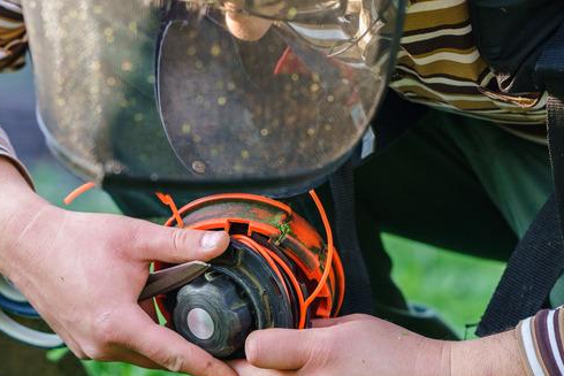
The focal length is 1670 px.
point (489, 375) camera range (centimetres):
96.9
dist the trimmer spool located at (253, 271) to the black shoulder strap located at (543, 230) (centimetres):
20.6
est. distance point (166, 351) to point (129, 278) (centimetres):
5.0
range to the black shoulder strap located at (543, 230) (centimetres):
105.9
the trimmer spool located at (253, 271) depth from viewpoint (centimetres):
97.5
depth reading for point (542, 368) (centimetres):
95.5
